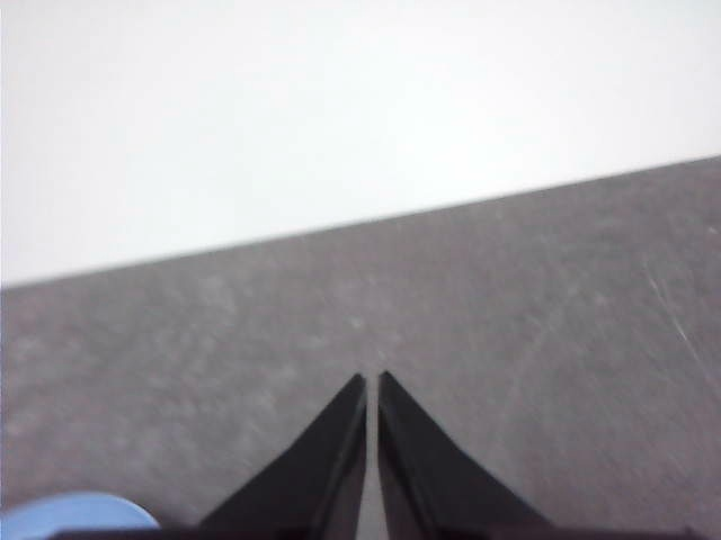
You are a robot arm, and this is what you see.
Which one, up or down in the camera frame, makes the tool point straight at the blue plate at [72, 515]?
down
find the forward offset of the blue plate at [72, 515] from the fingertips along the tool axis
Report lengths in inches. Digits only.
5.9
Checking alignment with the blue plate at [72, 515]: does the arm go left or right?
left
